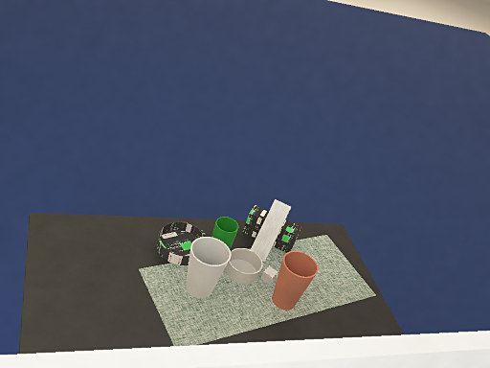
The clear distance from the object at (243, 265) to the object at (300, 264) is 1.7 inches.
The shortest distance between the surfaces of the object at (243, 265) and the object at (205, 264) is 1.7 inches.
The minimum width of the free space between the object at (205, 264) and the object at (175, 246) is 1.2 inches.
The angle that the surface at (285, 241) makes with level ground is 90°.
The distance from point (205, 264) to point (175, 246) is 7.1 inches.
